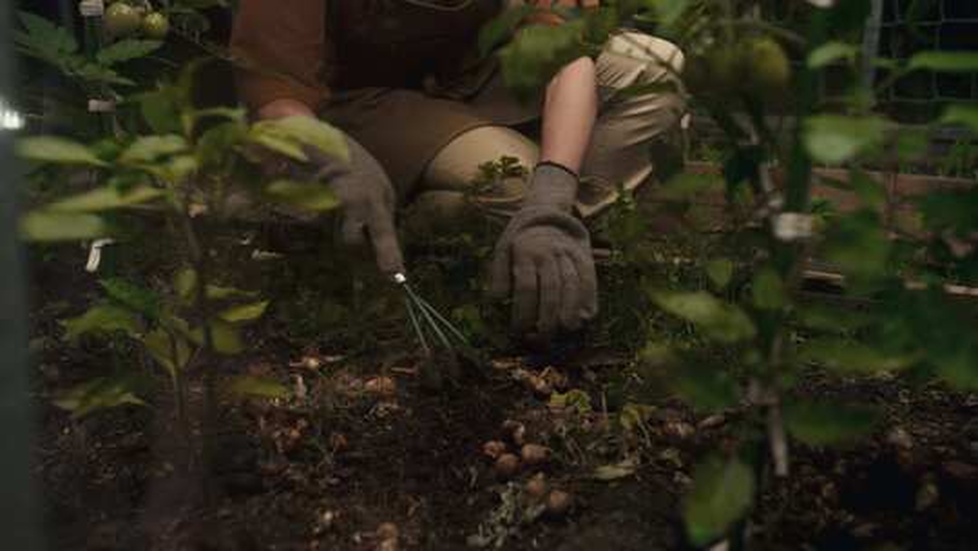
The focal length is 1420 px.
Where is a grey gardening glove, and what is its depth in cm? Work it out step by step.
Pixel: (547, 258)
Endpoints: (546, 336), (547, 164)
Apparent span = sqrt((547 - 546)**2 + (336 - 164)**2) = 172 px
Real span ~ 20.3 cm
Depth = focal length * real span / apparent span = 1420 * 20.3 / 172 = 167.6 cm
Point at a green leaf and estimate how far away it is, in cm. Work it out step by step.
Pixel: (107, 200)
Endpoints: (46, 207), (163, 191)
Apparent span = sqrt((163 - 46)**2 + (207 - 191)**2) = 118 px
Real span ~ 9.7 cm
Depth = focal length * real span / apparent span = 1420 * 9.7 / 118 = 116.7 cm
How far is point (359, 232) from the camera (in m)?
1.649
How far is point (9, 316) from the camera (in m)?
1.051
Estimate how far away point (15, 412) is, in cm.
105.3
